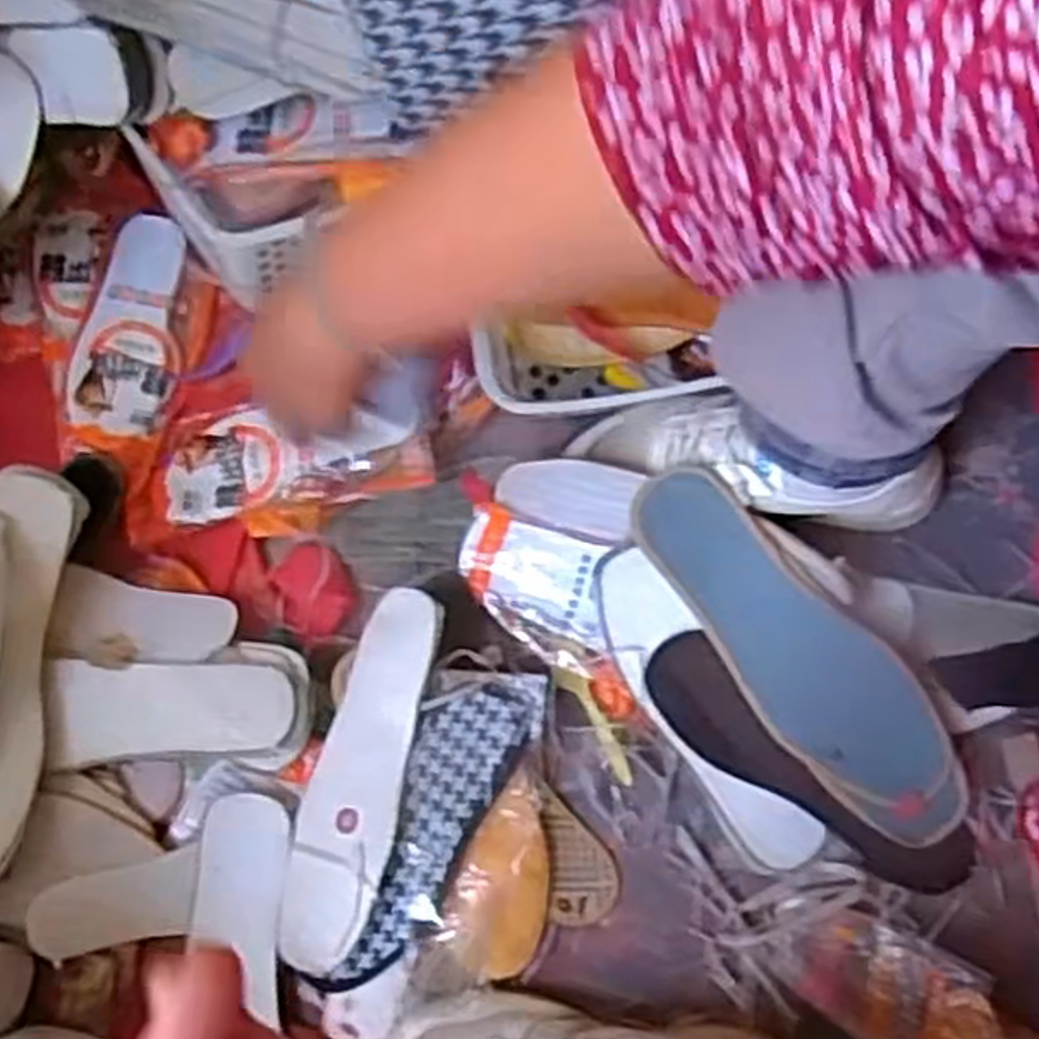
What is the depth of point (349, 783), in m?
0.701
